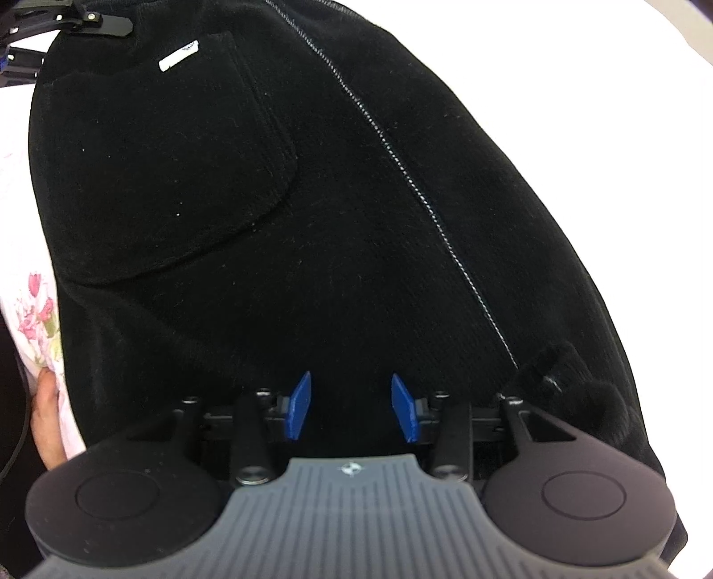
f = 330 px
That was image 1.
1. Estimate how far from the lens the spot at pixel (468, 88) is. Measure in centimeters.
17.9 cm
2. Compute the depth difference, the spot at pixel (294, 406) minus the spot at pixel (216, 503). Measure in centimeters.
4.7 cm
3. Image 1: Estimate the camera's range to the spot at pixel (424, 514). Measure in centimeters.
4.7 cm
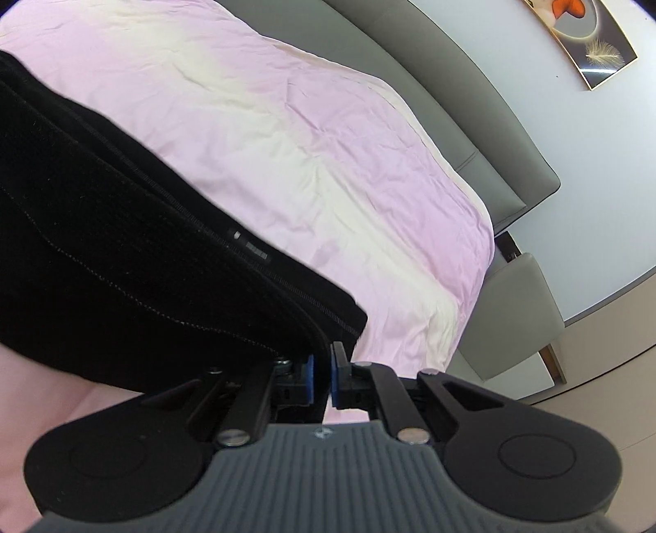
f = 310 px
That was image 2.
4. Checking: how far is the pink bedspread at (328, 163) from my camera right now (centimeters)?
59.7 cm
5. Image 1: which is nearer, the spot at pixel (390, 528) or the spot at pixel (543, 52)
the spot at pixel (390, 528)
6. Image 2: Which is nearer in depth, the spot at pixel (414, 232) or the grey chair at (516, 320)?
the spot at pixel (414, 232)
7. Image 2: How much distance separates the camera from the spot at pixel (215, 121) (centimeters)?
44.8 cm
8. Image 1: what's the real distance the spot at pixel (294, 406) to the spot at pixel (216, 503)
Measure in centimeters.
4.8 cm
